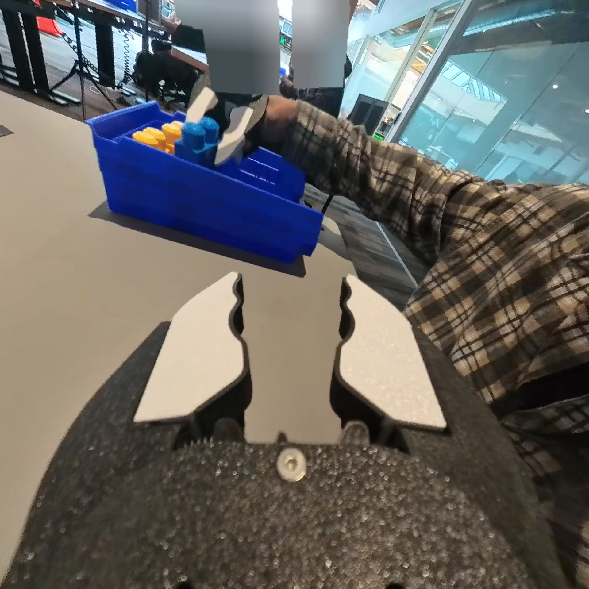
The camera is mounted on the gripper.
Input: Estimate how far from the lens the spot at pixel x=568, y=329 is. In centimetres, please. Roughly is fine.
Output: Around 24 cm.
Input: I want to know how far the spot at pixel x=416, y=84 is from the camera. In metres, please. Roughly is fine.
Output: Around 3.26 m.
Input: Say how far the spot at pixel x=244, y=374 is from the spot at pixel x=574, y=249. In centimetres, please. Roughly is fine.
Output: Around 38 cm.
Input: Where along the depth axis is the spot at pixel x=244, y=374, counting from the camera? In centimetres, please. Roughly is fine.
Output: Around 7 cm.
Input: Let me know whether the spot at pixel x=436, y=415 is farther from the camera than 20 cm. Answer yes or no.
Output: No.
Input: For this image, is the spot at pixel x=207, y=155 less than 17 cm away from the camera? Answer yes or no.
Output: No.
